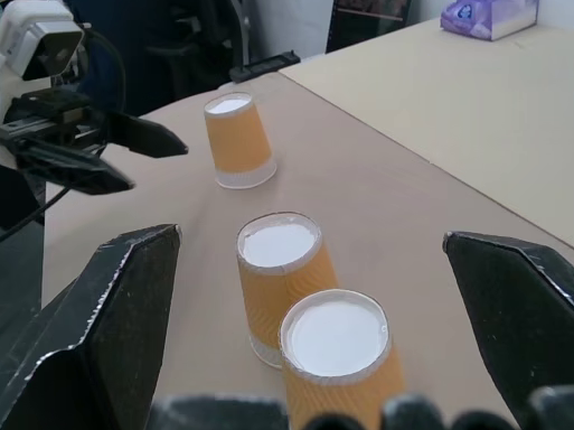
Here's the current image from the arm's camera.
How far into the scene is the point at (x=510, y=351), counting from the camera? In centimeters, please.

7.9 centimeters

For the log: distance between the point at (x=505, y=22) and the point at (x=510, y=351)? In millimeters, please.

776 millimeters

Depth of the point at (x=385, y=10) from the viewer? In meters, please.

1.013 meters

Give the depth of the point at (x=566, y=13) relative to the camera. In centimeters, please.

67.8 centimeters

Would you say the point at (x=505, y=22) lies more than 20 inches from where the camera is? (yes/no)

yes

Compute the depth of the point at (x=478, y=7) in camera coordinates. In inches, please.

28.1 inches

